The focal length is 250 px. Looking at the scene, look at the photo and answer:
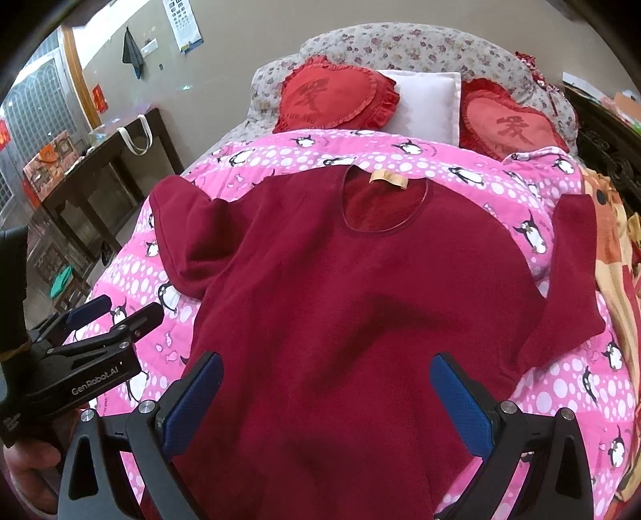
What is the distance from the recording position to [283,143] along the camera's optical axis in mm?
395

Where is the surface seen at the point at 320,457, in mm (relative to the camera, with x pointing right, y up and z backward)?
(-1, -136, -161)

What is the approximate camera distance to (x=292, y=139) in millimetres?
406

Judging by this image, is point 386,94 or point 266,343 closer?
point 266,343

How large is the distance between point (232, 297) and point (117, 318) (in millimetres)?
230

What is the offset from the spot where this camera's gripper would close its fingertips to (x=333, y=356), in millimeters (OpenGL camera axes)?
(9, -27, -83)

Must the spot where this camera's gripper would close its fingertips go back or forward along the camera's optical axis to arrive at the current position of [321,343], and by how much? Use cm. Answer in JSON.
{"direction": "forward", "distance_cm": 9.1}

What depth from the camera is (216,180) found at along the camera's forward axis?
1.245 feet

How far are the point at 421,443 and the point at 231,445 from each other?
16.3 cm

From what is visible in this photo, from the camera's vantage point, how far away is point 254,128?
790 mm

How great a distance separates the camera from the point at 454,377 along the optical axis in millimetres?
85

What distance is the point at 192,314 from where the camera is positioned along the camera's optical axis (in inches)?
11.16

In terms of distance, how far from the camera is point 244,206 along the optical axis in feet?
1.001

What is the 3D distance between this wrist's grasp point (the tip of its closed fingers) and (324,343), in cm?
9.2

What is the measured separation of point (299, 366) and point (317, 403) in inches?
1.55

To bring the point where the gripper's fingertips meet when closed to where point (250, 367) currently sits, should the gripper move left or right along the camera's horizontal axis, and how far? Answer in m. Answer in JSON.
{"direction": "left", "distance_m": 0.070}

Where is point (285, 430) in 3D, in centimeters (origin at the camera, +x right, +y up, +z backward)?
(-3.1, -12.4, -18.2)

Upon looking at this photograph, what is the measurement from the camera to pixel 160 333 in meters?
0.273

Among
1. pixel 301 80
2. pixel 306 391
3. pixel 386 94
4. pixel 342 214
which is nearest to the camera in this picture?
pixel 306 391

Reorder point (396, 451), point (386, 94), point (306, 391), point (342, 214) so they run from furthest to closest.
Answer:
point (386, 94)
point (342, 214)
point (306, 391)
point (396, 451)

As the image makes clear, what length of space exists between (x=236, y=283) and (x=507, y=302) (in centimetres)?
27.4

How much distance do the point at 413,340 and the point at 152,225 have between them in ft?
1.713

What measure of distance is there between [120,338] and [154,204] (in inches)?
17.19

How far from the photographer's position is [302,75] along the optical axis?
609mm

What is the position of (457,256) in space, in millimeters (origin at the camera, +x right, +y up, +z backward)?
(127, 26, -208)

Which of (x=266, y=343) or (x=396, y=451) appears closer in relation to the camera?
(x=396, y=451)

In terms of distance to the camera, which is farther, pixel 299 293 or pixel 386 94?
pixel 386 94
